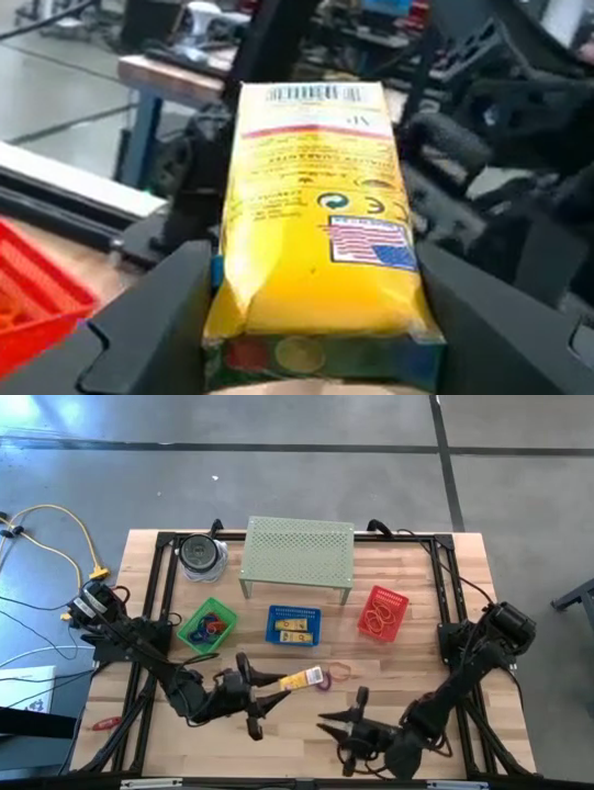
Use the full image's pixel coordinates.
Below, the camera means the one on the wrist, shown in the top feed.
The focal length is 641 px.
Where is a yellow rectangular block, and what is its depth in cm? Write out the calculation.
Pixel: (314, 236)
Edges: (221, 235), (411, 235)
Apparent size = 411 − 221 = 190 px
Actual size ≈ 3.0 cm
Depth = focal length × actual size ÷ apparent size = 641 × 3.0 ÷ 190 = 10.1 cm
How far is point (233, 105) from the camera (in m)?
0.573
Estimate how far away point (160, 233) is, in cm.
68.1
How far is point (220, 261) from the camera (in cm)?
10.2
